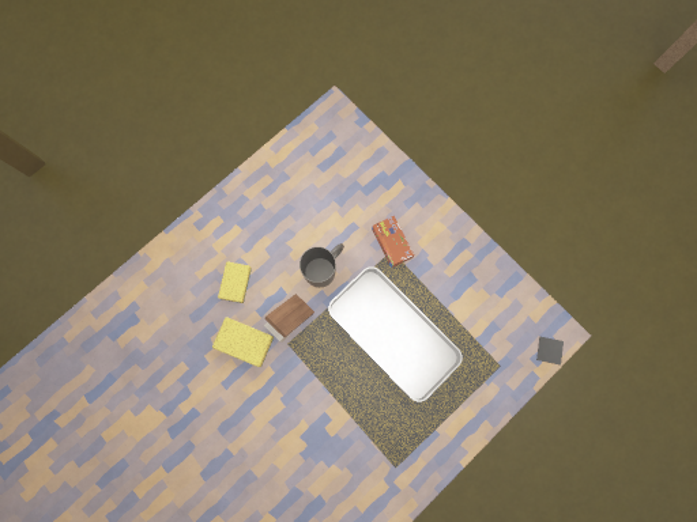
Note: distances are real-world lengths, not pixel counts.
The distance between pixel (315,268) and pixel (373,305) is 16 cm.
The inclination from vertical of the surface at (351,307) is 90 degrees.
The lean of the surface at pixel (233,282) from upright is 90 degrees.
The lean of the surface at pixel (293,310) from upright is 49 degrees.
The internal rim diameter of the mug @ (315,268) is 8 cm.
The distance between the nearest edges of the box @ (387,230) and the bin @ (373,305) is 3 cm.
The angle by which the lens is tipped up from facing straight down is 12 degrees.
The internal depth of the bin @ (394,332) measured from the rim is 5 cm.
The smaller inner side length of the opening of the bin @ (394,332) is 14 cm.
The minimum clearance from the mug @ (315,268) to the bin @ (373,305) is 3 cm.
